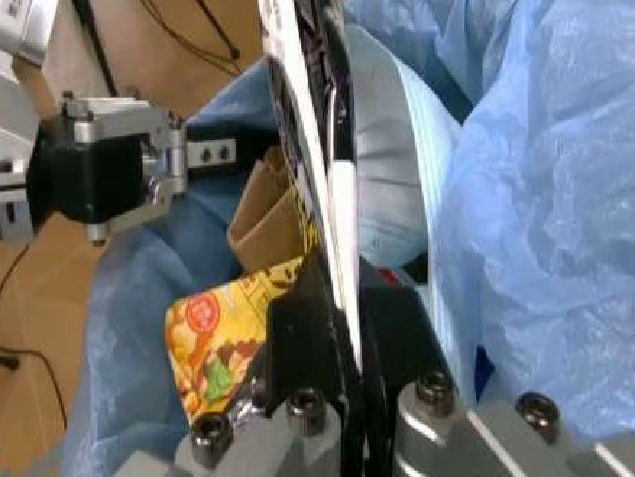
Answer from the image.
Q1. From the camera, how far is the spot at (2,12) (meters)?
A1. 0.187m.

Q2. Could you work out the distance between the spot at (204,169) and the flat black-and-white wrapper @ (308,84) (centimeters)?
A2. 12.8cm.

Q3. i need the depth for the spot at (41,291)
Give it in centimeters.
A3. 138.2cm.

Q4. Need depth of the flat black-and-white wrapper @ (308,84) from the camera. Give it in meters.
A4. 0.127m.

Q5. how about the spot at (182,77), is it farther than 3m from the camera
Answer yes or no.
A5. No.

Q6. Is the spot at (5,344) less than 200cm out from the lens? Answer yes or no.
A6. Yes.

